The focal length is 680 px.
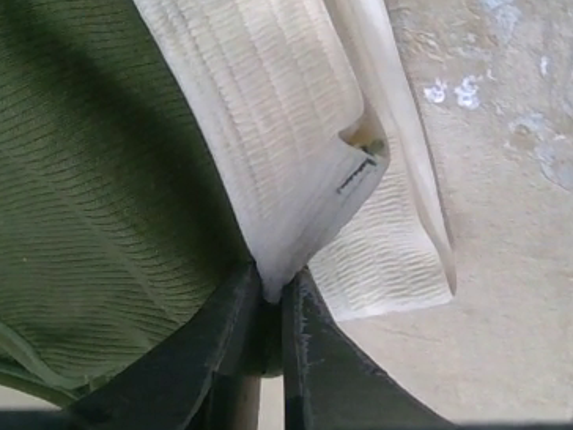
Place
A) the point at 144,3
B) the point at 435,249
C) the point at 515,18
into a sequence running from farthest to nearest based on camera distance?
the point at 435,249
the point at 515,18
the point at 144,3

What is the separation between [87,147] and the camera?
15.6 centimetres

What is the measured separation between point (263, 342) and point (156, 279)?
0.158 ft

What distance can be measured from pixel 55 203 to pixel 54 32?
4.6 centimetres

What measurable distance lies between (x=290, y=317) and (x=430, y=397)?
0.144 m

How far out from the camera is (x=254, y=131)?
14.1 centimetres

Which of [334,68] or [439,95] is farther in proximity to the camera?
[439,95]

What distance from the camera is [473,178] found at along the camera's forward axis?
7.24 inches

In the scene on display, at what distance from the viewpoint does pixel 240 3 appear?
5.35 inches

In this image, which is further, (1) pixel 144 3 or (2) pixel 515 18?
(2) pixel 515 18

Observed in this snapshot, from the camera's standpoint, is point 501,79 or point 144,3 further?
point 501,79

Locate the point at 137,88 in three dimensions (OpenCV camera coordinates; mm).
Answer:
(-35, -30, 158)

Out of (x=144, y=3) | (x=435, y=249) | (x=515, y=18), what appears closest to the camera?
(x=144, y=3)

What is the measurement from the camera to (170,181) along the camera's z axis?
164mm

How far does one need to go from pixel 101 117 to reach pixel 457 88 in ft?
0.286

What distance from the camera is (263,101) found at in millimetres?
141

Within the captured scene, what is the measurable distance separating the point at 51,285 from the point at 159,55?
86 millimetres

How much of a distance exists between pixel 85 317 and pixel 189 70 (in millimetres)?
100

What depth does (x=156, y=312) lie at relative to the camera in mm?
194

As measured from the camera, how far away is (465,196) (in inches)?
7.38

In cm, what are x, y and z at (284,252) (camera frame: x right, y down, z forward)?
(0.0, 0.7, 13.5)

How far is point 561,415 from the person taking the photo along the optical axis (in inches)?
9.29

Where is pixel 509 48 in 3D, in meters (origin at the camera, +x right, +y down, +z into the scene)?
(0.054, -0.041, 0.161)
